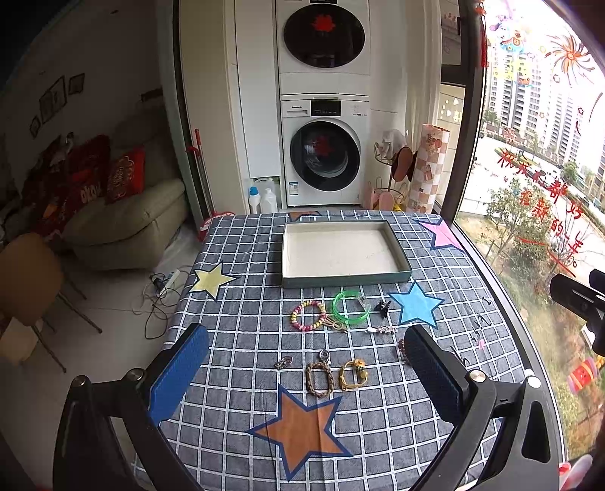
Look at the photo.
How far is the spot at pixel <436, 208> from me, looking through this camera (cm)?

148.8 centimeters.

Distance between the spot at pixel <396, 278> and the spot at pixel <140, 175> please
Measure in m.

1.721 meters.

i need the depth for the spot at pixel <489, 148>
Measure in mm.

883 millimeters.

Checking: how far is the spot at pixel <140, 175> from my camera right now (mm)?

1294 millimeters.

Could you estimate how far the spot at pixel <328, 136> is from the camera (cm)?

135.2 centimeters.

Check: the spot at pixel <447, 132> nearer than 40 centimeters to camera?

No.

